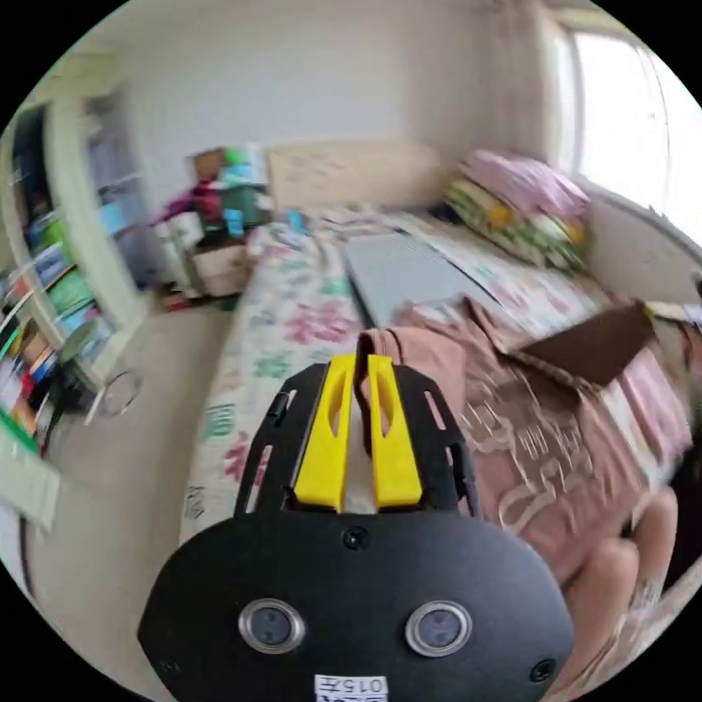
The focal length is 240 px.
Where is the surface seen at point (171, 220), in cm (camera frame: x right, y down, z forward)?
(-182.2, -130.2, 176.3)

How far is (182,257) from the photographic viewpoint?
2.05 meters

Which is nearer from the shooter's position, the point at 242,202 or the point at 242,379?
the point at 242,379

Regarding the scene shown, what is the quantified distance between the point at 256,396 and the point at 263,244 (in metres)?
1.61

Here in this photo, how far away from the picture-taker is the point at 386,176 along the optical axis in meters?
2.30

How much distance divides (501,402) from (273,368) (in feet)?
2.53

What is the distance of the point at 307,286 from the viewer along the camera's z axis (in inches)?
49.26

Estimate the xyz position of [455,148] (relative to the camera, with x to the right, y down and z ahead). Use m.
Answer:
(1.243, -2.488, 2.083)

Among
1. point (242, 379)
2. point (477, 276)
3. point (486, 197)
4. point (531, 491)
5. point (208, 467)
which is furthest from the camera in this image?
point (486, 197)

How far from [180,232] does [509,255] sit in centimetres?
309.4

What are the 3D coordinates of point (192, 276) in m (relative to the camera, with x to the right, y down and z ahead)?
(-1.750, -0.822, 2.212)

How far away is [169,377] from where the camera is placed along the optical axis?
1.75 metres

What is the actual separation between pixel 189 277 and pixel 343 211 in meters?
1.81

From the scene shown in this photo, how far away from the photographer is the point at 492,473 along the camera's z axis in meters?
0.49

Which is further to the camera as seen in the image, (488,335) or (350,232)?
(350,232)

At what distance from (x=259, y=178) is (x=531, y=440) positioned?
3.02 meters

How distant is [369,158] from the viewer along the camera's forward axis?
2.15m

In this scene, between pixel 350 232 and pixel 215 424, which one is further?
pixel 350 232

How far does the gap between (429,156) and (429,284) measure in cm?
225.7

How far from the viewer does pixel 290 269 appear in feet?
4.72

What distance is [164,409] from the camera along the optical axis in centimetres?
152.4

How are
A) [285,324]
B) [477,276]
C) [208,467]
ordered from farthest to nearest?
[477,276], [285,324], [208,467]

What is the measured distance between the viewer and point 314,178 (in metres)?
2.23
